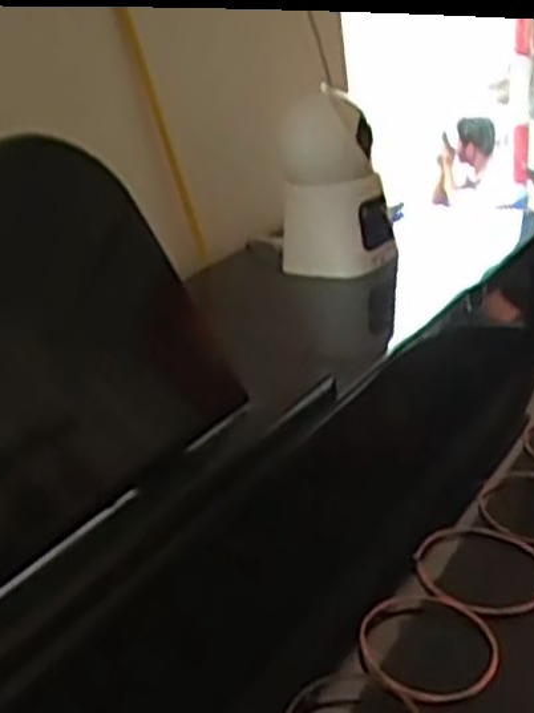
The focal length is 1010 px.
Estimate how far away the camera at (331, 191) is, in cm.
73.1
